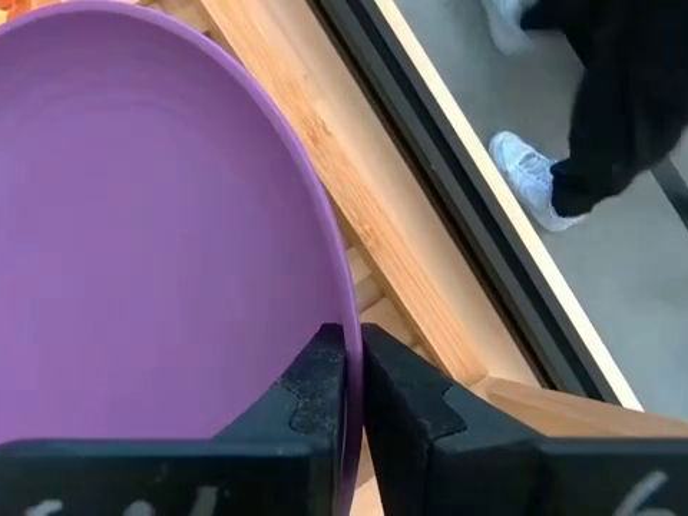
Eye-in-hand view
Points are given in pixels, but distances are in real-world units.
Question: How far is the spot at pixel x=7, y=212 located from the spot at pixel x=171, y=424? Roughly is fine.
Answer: In the real scene, the spot at pixel x=7, y=212 and the spot at pixel x=171, y=424 are separated by 10 centimeters, point to point.

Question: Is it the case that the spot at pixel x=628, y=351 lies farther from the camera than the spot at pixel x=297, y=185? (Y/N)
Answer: Y

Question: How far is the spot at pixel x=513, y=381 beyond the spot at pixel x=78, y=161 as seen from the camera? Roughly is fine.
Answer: From the camera, the spot at pixel x=513, y=381 is more distant than the spot at pixel x=78, y=161 by 7 centimeters.

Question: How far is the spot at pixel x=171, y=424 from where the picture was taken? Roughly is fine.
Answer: Along the camera's viewing axis, the spot at pixel x=171, y=424 is 14 centimeters out.

